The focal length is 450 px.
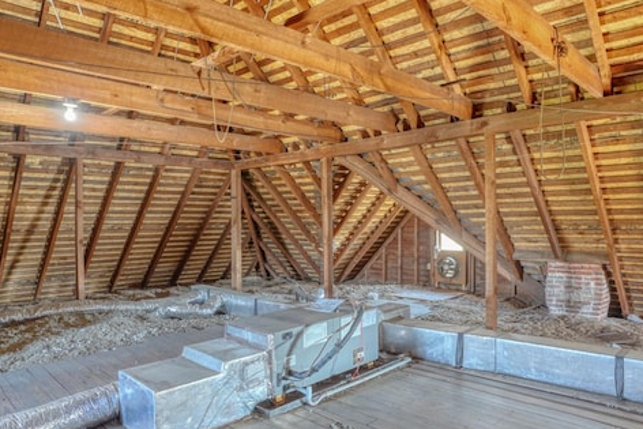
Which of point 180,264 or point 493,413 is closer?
point 493,413

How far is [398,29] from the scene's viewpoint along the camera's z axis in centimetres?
464

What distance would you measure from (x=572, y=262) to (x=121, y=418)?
5859 mm

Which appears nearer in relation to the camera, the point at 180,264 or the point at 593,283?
the point at 593,283

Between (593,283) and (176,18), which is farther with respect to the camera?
(593,283)

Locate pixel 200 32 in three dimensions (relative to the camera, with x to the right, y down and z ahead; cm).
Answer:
(-72, -109, 276)

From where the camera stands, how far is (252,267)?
11.6 meters

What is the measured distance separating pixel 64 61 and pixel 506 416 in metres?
4.02

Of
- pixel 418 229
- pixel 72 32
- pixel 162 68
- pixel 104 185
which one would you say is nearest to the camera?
pixel 162 68

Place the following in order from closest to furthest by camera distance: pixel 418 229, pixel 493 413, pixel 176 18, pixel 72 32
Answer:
pixel 176 18, pixel 493 413, pixel 72 32, pixel 418 229

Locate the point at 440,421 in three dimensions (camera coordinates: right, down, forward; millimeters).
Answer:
(828, 1433, 3086)

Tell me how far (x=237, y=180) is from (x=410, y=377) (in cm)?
527

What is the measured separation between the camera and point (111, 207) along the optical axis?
7951 millimetres

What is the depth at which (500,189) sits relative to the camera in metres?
5.93

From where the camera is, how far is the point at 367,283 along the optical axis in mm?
10153

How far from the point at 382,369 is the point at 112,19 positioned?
497cm

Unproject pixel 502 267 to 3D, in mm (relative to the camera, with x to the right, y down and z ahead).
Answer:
(2931, 861, 7152)

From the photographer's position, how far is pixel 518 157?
17.3 ft

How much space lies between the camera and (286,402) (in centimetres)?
343

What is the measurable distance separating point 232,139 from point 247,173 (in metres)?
2.45

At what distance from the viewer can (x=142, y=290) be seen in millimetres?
9668

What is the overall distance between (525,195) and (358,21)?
122 inches

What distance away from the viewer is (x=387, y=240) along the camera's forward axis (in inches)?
398
